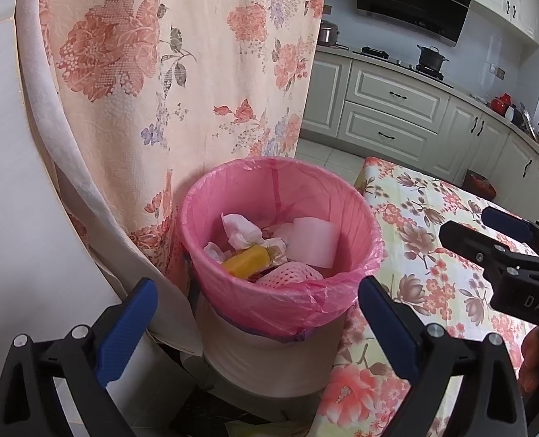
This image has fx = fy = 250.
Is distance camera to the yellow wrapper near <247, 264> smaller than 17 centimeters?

no

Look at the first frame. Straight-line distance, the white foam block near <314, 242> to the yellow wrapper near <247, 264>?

Roughly 10.3 centimeters in a straight line.

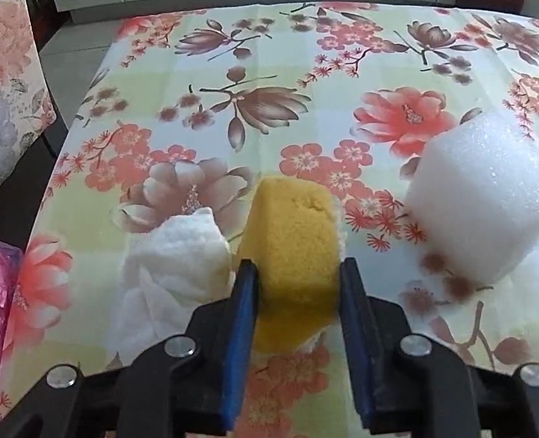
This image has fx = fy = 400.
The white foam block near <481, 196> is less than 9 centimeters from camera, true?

no

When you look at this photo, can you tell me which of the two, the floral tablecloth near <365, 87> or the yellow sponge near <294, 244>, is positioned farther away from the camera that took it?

That's the floral tablecloth.

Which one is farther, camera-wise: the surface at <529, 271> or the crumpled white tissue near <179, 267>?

The surface at <529, 271> is farther.

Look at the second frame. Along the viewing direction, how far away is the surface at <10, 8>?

The depth is 42.0 centimeters.

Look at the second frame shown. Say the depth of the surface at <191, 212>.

Depth: 22.9 centimeters.

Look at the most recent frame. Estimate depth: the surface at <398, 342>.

8.2 centimeters from the camera.

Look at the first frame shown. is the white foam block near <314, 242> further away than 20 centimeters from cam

yes

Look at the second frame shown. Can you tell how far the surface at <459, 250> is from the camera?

The depth is 18.3 centimeters.

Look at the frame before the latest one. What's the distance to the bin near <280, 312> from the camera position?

Maybe 21.4 centimeters.

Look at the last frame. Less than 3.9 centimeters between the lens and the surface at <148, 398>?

no

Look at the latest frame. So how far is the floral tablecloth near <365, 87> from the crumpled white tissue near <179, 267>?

About 21.2 centimeters.

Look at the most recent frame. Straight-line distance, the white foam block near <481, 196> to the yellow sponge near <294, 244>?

That's roughly 9.2 centimeters.

